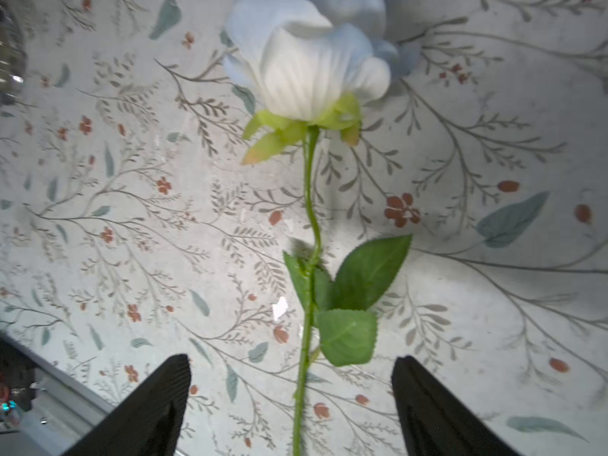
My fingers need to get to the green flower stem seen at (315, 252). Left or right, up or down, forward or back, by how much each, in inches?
right by 1 inch, then up by 0 inches, then forward by 3 inches
